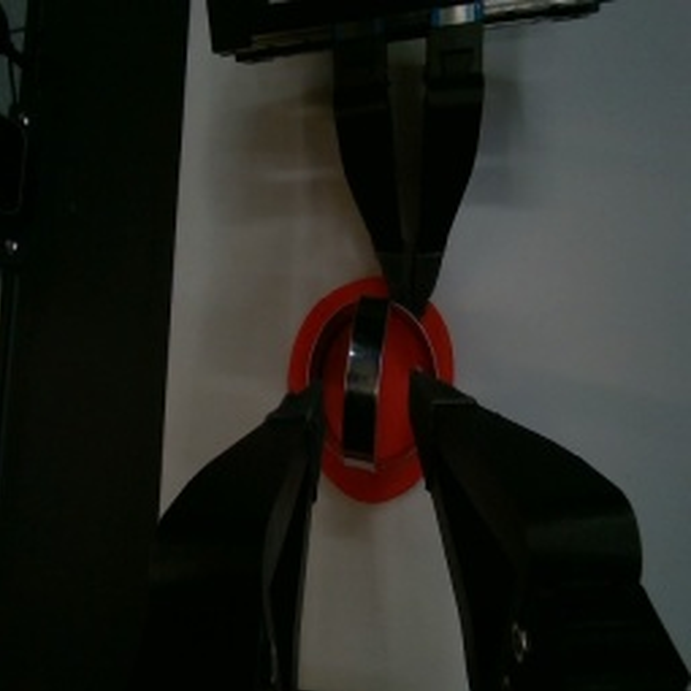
Do you think point <513, 670> or point <470, 228> is closer to the camera?
point <513, 670>

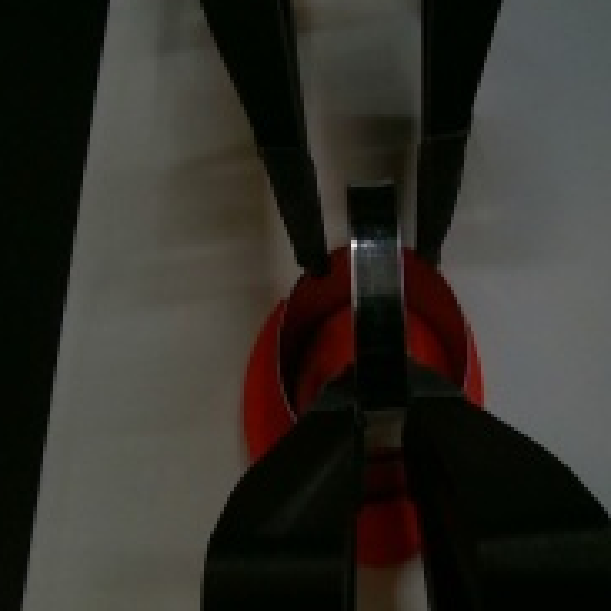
Do you think point <138, 21> or point <482, 338> is closer to the camera?
point <482, 338>

